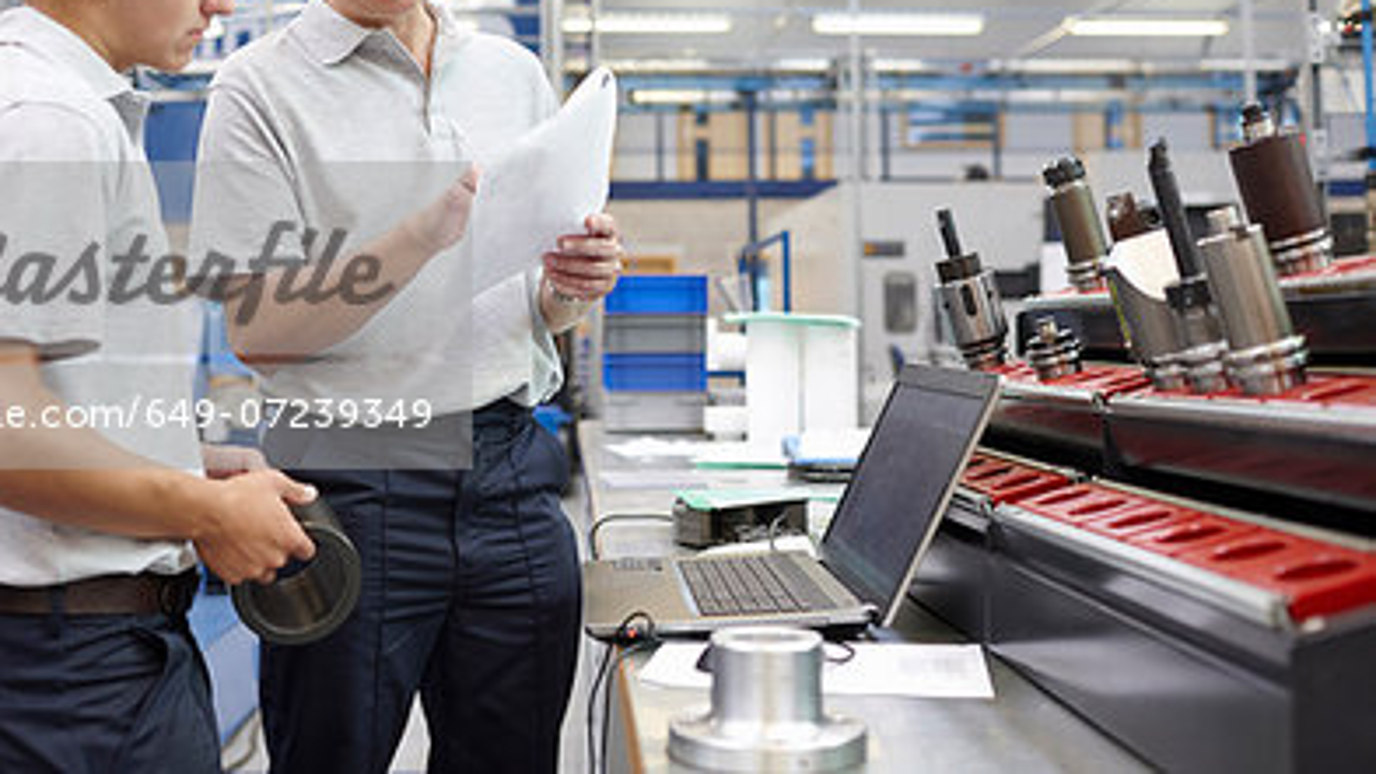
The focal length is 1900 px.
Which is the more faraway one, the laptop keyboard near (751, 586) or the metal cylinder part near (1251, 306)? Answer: The laptop keyboard is further away.
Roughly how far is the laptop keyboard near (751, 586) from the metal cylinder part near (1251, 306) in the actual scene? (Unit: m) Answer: Around 0.566 m, point to point.
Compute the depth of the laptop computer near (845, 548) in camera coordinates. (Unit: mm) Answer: The camera is 1910 mm from the laptop computer near (845, 548).
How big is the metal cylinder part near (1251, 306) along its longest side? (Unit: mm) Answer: It's about 152 mm long.
